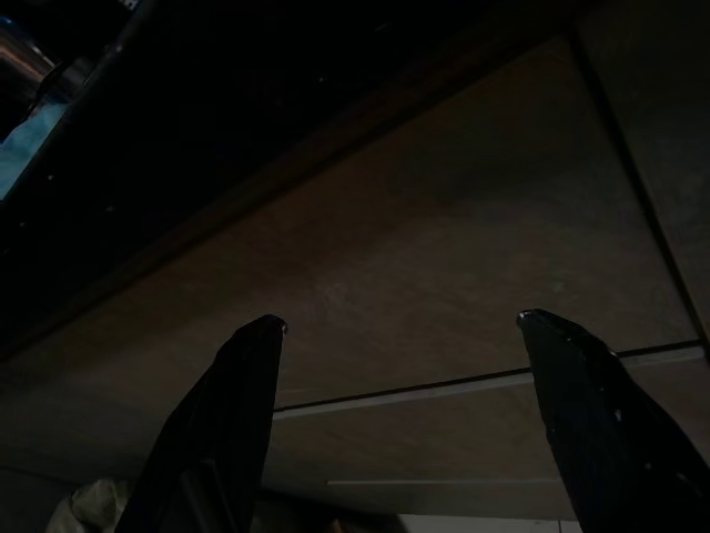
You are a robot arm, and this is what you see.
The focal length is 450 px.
Can you tell how far the spot at (483, 351) is from the camera? Round it.

24 cm

Guess how far the spot at (455, 290) is from the lens. Round it.

20 cm

Now determine: the spot at (578, 430) or the spot at (634, 30), which is farther from the camera?

the spot at (634, 30)

Which is the more faraway one, the spot at (328, 217) or the spot at (537, 120)?

the spot at (328, 217)

distance from camera to the spot at (396, 358)? Round it.

27 cm

